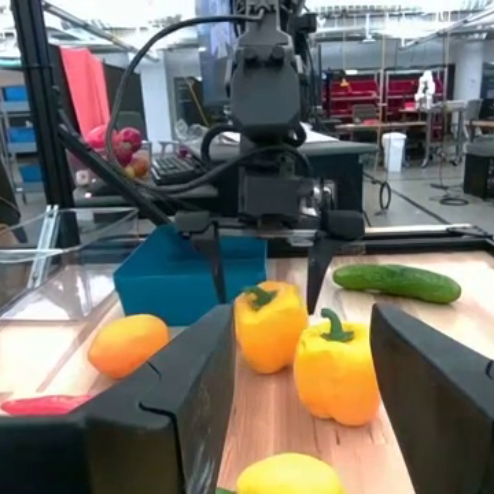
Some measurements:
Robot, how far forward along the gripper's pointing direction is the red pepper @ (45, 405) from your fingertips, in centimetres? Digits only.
20.4
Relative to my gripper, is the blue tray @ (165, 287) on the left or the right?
left
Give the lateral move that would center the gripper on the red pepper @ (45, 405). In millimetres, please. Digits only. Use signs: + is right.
-191
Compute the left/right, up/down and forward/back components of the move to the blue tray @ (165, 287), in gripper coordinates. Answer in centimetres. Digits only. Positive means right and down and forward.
(-12.4, 16.9, 37.8)
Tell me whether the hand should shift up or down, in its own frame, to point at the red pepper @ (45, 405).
down
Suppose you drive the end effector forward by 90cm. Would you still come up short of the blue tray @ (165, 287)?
no
